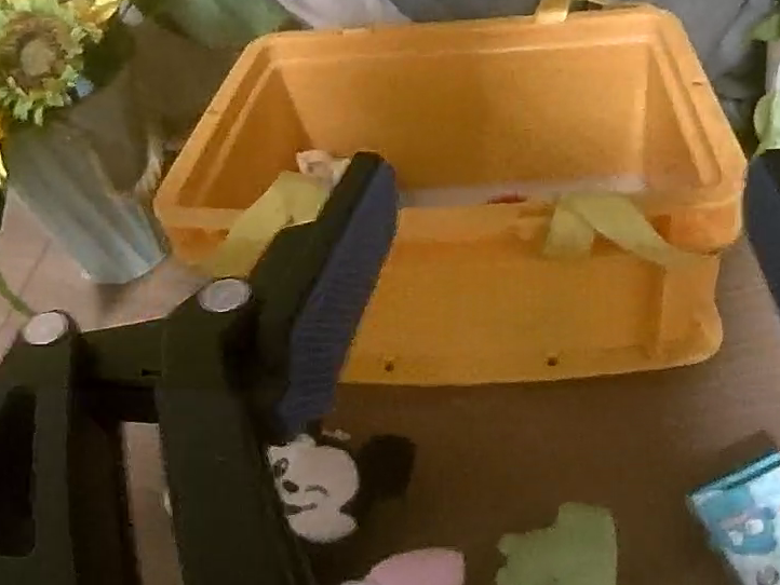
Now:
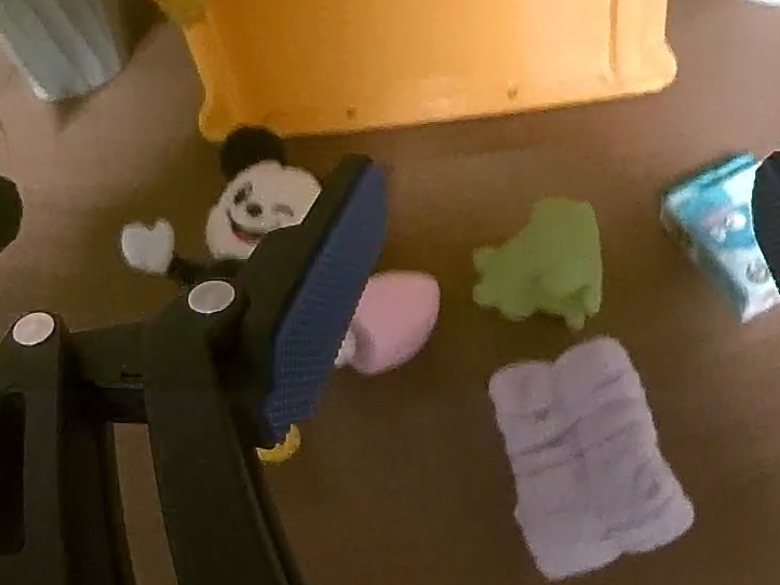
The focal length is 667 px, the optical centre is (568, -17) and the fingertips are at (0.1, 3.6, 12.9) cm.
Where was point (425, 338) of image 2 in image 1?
out of view
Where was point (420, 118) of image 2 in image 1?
[460, 379]
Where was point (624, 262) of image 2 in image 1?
[641, 556]
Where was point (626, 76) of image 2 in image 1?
[668, 350]
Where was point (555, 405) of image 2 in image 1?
out of view
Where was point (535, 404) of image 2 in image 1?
out of view
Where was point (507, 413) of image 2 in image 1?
out of view
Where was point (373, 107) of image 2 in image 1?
[412, 364]
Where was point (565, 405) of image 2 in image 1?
out of view
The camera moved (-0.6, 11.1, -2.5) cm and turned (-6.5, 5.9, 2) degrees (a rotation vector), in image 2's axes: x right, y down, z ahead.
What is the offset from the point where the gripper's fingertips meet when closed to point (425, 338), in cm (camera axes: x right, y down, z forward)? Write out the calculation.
Same point in image 1: out of view, so can't triangulate
Depth: about 24.3 cm
Right of the camera: about -5.9 cm
Down from the camera: about 14.7 cm
Offset = (right, down, depth) - fingertips = (-5.9, 14.7, 24.3) - (0.1, 3.6, 12.9) = (-6.0, 11.1, 11.4) cm
If I closed now, would that point be between the fingertips? no
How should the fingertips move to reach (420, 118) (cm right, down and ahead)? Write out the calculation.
Same point in image 1: (460, 379)
Lens distortion: too large to triangulate
Depth: about 36.0 cm
Right of the camera: about -8.2 cm
Down from the camera: about 7.5 cm
Offset = (right, down, depth) - fingertips = (-8.2, 7.5, 36.0) - (0.1, 3.6, 12.9) = (-8.3, 3.9, 23.1) cm
If I closed now, would that point be between the fingertips? no
